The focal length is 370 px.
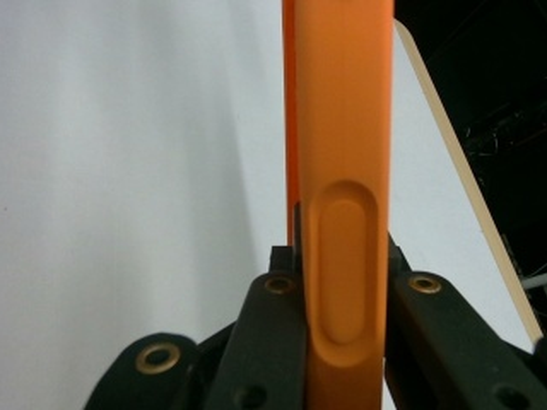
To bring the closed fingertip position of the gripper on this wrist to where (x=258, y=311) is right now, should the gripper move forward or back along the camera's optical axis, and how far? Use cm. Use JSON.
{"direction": "back", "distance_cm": 4.2}

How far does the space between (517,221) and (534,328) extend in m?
1.35

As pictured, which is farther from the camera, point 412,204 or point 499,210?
point 499,210

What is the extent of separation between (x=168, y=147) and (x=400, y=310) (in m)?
0.17

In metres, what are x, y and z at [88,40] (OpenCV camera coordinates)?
(-0.104, -0.093, 0.215)

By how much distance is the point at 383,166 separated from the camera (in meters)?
0.06

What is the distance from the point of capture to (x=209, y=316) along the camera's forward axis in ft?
0.60

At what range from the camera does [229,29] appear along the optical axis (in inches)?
11.60

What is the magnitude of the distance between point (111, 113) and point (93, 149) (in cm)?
2.6

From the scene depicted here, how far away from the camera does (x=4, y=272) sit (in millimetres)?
147

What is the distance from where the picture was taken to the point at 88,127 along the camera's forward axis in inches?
7.55

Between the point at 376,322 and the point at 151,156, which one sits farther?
the point at 151,156

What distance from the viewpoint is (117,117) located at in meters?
0.20

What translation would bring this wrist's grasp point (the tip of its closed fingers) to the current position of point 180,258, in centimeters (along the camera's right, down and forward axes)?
(-6.3, 2.0, 7.6)

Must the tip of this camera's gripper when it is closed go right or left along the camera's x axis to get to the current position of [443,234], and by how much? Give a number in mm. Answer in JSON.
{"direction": "right", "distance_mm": 147}

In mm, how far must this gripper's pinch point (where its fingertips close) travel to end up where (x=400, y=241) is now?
210

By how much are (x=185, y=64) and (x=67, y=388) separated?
0.641ft

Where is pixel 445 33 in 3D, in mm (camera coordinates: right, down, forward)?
(672, -672, 1398)

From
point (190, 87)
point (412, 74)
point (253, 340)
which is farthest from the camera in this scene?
point (412, 74)

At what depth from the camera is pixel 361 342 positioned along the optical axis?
2.46 inches

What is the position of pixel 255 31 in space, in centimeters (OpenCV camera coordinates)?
(-1.5, -14.7, 31.5)

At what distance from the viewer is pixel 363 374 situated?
63mm

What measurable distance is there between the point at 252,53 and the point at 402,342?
0.28m

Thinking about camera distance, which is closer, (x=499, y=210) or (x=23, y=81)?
(x=23, y=81)

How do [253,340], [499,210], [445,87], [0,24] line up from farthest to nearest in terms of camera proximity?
[499,210], [445,87], [0,24], [253,340]

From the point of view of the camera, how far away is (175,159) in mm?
212

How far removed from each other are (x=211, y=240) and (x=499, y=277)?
1.072 ft
